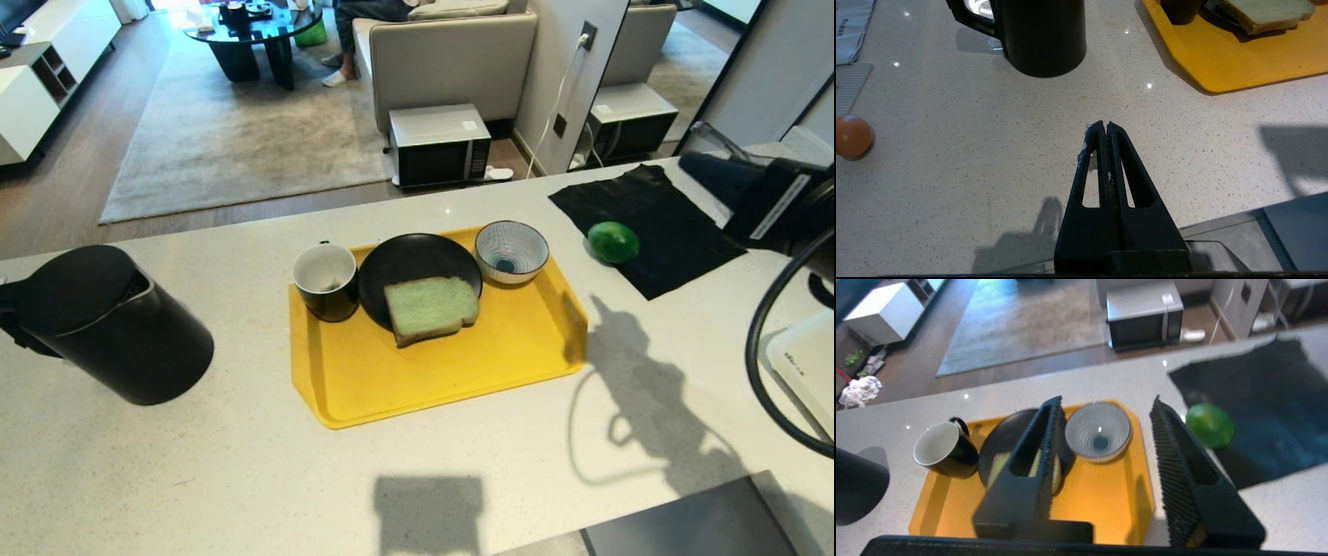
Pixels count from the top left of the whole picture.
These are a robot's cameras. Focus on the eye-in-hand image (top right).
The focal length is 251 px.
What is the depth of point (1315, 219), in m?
0.848
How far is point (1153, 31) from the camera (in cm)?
44.6
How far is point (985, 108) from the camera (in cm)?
36.3
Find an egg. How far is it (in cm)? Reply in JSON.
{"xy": [851, 135], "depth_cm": 30.5}
